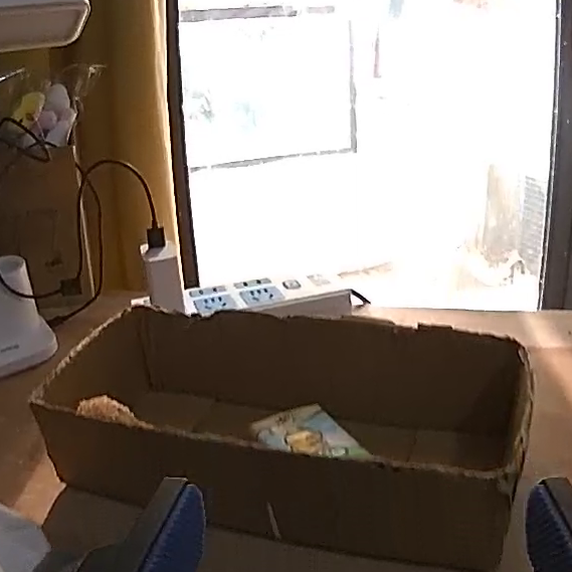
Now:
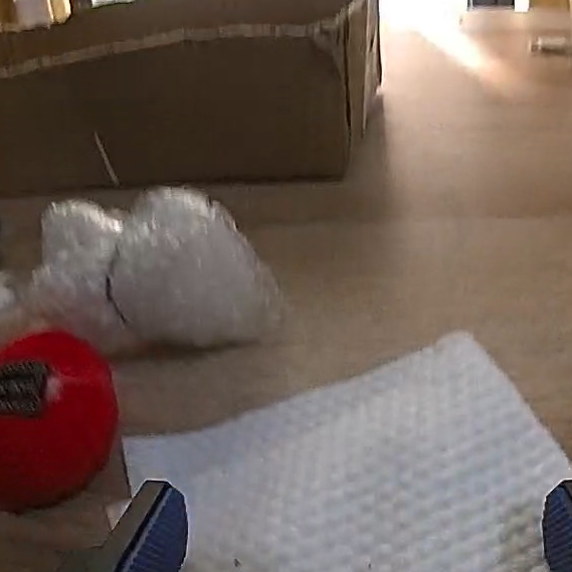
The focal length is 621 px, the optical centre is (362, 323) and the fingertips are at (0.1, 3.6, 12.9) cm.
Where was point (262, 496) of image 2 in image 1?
out of view
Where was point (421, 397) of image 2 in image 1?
out of view
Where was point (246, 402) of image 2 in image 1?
out of view
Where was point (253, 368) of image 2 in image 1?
out of view
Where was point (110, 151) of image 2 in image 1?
[279, 517]
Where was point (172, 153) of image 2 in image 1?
[341, 531]
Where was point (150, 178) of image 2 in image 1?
[316, 543]
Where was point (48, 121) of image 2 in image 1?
[221, 479]
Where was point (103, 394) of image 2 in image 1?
out of view
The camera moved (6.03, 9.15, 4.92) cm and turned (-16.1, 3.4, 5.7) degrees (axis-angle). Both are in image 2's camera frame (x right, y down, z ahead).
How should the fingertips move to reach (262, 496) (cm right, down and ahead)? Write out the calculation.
Same point in image 1: out of view, so can't triangulate
Depth ≈ 13.3 cm
Right of the camera ≈ -2.2 cm
Down from the camera ≈ 3.9 cm
Offset = (right, down, depth) - fingertips = (-2.2, 3.9, 13.3) - (0.1, 3.6, 12.9) = (-2.3, 0.3, 0.4) cm
Between the fingers? maybe
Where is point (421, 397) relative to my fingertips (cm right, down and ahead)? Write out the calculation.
Same point in image 1: out of view, so can't triangulate
Depth ≈ 15.2 cm
Right of the camera = (x - centre x) · depth / focal length = (421 - 362) · 15.2 / 621 = 1.4 cm
Down from the camera = (y - centre y) · depth / focal length = (397 - 323) · 15.2 / 621 = 1.8 cm
Offset = (right, down, depth) - fingertips = (1.4, 1.8, 15.2) - (0.1, 3.6, 12.9) = (1.3, -1.8, 2.3) cm
Between the fingers? no
